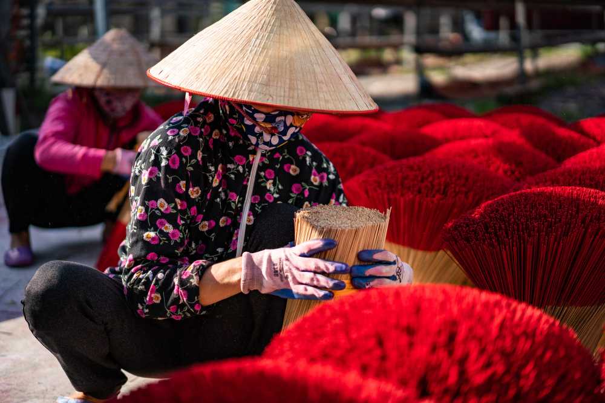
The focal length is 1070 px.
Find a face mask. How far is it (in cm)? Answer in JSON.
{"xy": [268, 125], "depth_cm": 247.0}
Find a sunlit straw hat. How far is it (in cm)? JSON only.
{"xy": [109, 64], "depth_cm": 394.8}
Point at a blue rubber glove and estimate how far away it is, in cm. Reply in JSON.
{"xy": [293, 272], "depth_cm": 219.5}
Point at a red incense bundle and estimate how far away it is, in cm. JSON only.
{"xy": [425, 207], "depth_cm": 271.9}
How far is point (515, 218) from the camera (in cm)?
237.3
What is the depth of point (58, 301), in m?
2.44
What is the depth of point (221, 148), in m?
2.58
